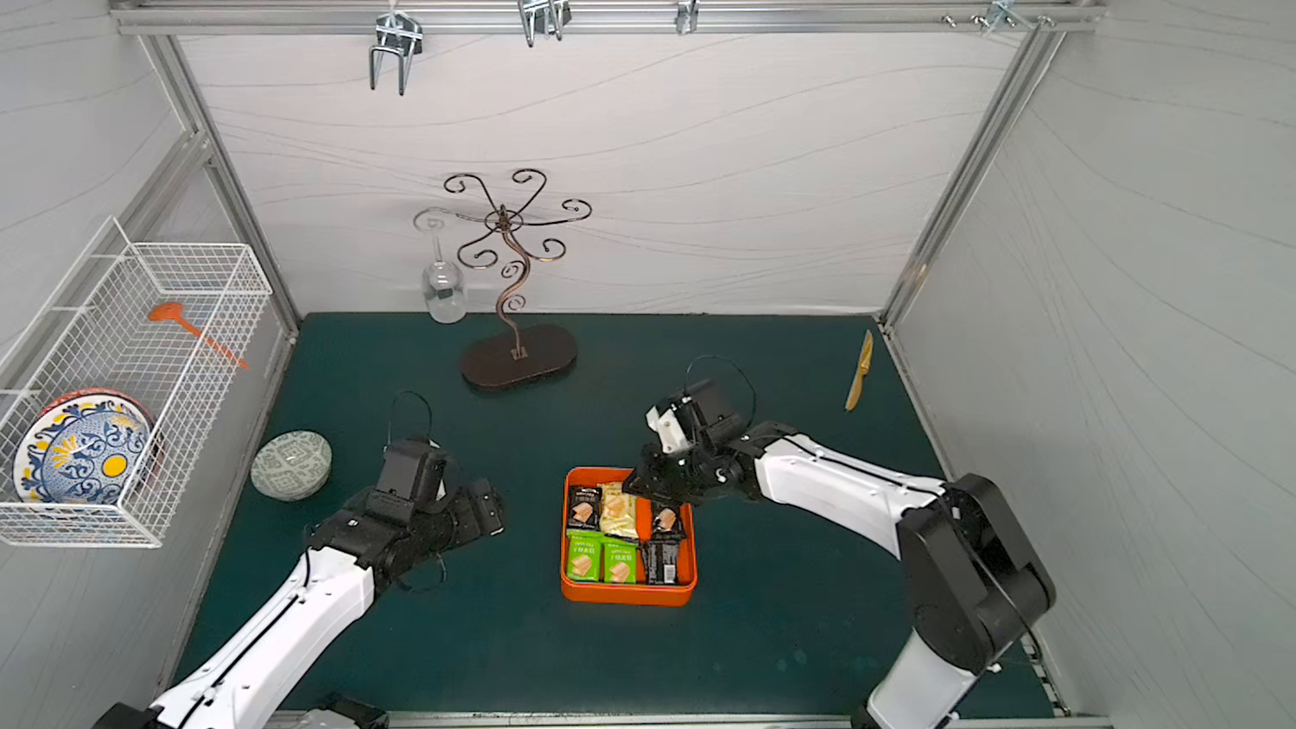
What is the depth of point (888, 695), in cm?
63.2
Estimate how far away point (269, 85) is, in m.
0.908
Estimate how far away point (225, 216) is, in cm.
104.2
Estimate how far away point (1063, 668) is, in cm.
86.7
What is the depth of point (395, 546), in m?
0.590
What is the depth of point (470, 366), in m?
1.163
